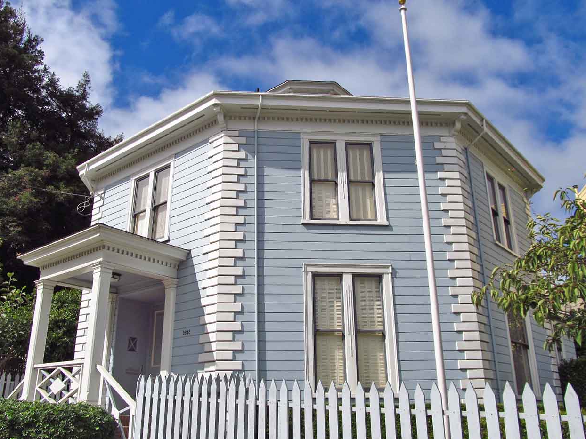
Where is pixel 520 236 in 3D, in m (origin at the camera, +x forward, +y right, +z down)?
(14.09, 6.09, 0.45)

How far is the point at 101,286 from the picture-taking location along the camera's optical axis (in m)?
9.25

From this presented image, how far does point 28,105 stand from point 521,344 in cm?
2734

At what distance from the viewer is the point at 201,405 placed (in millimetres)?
6821

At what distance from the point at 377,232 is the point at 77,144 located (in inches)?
910

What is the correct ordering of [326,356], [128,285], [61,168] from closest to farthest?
[326,356] < [128,285] < [61,168]

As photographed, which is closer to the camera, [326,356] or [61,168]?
[326,356]

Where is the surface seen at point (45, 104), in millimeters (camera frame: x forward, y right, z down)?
(29351, -14008, -6546)

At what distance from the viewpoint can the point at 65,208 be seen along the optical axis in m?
26.1

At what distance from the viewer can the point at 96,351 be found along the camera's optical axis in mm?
8896

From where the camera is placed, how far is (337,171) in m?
11.4

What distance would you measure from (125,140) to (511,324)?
33.0ft

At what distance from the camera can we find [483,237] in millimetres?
11727

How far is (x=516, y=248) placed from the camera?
13.5 m

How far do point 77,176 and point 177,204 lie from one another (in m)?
17.0

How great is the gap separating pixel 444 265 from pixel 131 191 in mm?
7684

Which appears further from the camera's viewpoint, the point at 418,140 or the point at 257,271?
the point at 257,271

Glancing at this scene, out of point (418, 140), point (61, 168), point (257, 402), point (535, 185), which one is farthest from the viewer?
point (61, 168)

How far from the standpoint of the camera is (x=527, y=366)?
12.0 m

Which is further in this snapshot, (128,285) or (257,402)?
(128,285)

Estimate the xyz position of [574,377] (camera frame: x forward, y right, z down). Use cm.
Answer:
(1310, 698, 391)

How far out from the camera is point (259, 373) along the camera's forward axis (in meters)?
9.68

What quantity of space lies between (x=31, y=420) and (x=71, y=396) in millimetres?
1737
